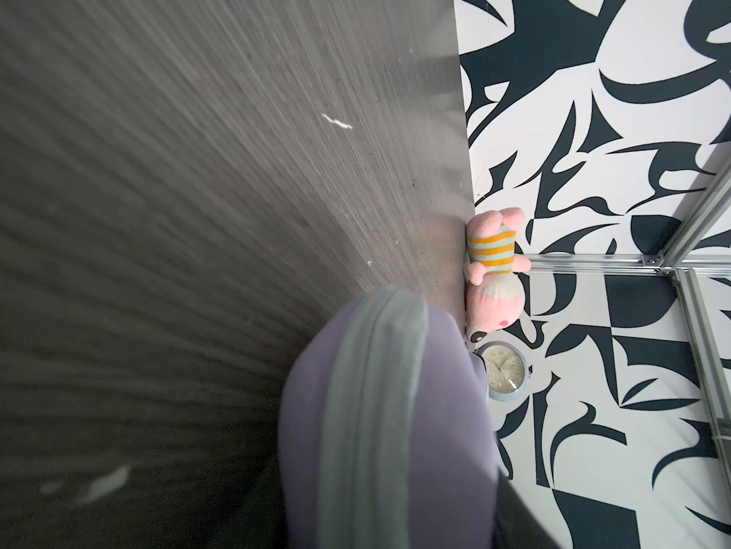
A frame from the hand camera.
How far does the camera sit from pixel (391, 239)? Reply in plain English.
From the lens, pixel (391, 239) is about 17.9 cm away.
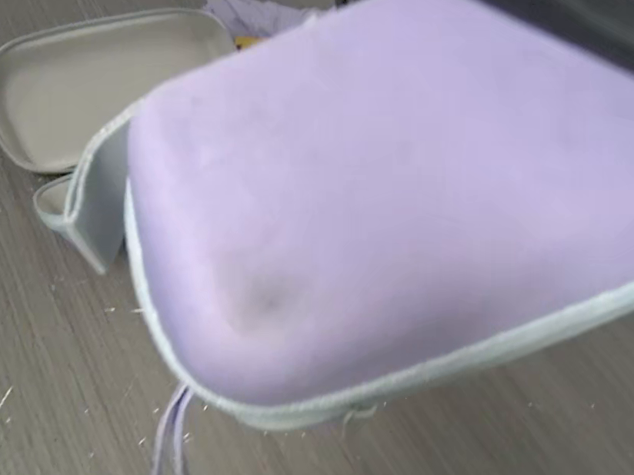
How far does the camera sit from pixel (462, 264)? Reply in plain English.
From the lens, pixel (462, 264) is about 9.3 cm away.
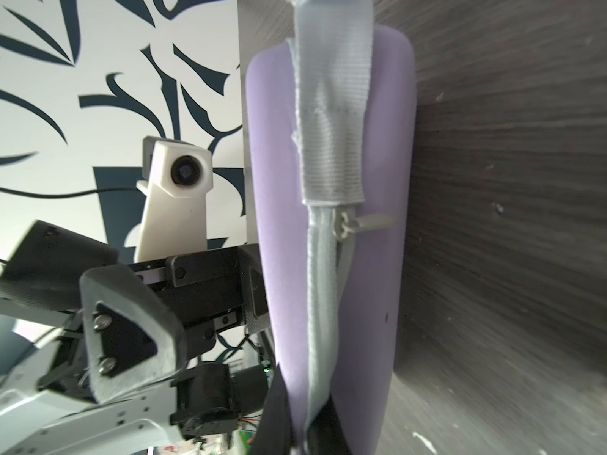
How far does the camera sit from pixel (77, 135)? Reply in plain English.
From the lens, pixel (77, 135) is about 49.8 cm away.
